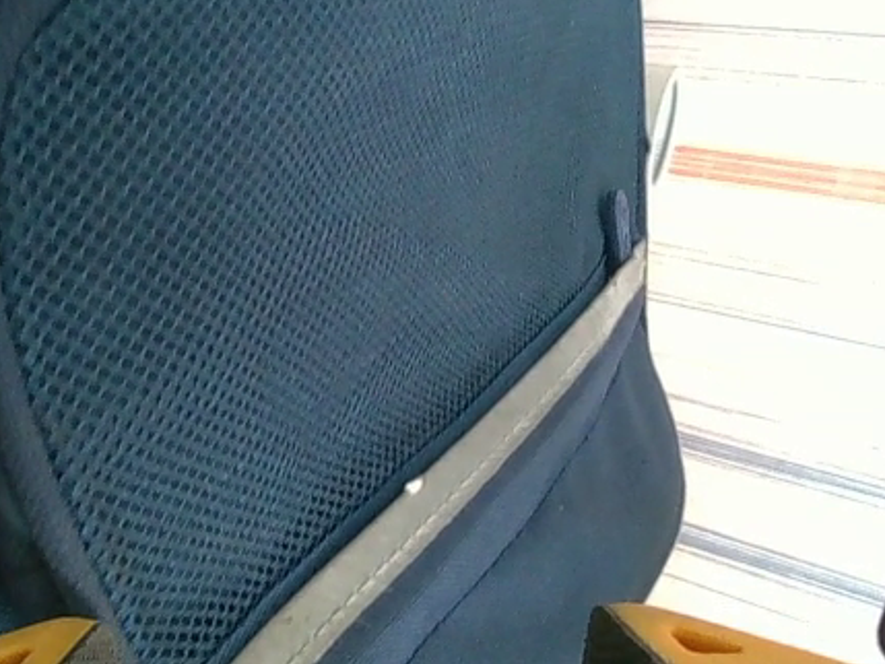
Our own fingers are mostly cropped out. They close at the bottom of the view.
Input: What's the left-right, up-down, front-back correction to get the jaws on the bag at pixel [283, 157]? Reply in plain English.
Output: 1cm to the left, 5cm up and 5cm forward from the fingertips.
